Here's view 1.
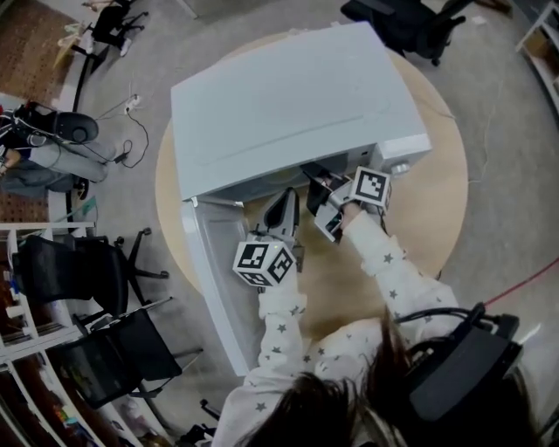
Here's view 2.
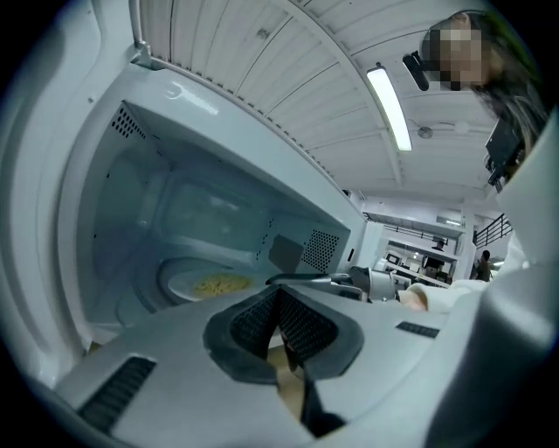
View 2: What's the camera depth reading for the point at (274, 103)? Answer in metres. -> 1.935m
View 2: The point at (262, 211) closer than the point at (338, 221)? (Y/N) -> N
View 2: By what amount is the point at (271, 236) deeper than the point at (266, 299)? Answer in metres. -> 0.282m
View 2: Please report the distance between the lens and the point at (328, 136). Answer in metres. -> 2.323m
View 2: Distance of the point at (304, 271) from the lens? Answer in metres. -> 0.245m
